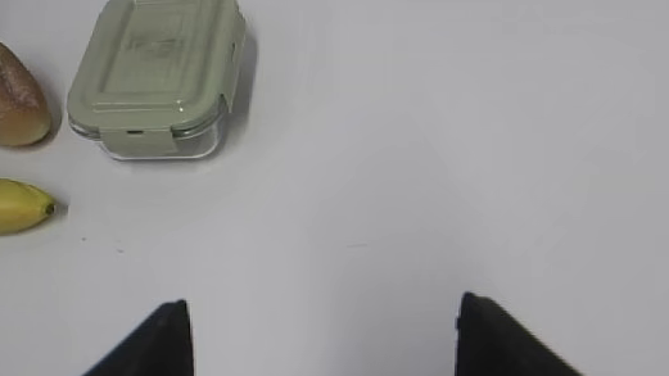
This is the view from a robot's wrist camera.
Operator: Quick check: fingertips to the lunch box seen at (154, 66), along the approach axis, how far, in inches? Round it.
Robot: Close to 13 in.
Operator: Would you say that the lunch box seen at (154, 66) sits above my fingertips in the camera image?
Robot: Yes.
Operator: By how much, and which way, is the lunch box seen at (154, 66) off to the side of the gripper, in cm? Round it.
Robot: Best guess: 11 cm to the left.
